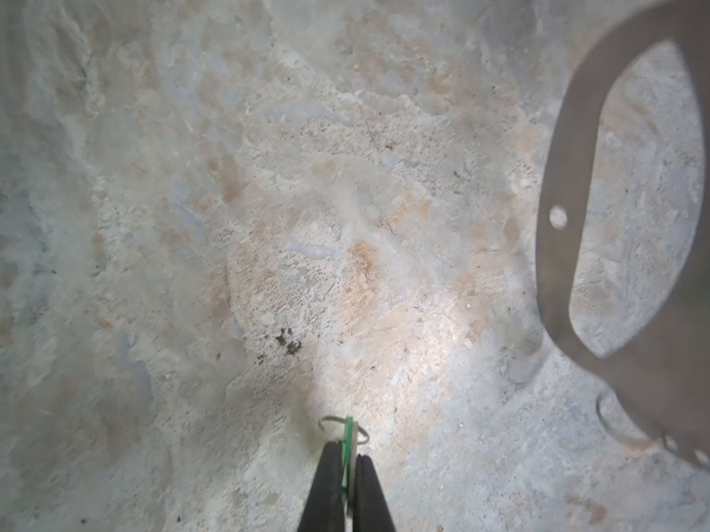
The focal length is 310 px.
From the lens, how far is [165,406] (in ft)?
0.369

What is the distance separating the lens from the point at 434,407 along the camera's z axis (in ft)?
0.469

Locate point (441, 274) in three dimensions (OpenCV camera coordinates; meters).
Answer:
(0.039, 0.004, 0.143)

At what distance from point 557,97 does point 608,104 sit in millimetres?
31

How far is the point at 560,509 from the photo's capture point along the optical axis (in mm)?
163

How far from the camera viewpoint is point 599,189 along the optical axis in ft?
0.546

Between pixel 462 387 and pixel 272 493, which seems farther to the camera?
pixel 462 387

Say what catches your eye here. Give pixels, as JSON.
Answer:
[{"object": "keyring", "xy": [349, 437]}]

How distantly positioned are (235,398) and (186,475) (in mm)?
33

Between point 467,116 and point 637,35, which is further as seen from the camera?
point 637,35

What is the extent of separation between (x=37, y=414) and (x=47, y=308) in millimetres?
36

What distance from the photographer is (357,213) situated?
13.3cm

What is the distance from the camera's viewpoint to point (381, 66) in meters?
0.135

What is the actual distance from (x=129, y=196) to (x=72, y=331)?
0.050 m

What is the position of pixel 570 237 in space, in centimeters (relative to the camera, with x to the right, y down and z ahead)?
(10.7, -1.3, 16.2)

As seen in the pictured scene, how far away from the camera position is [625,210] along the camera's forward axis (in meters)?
0.171

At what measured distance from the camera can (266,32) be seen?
0.122 metres
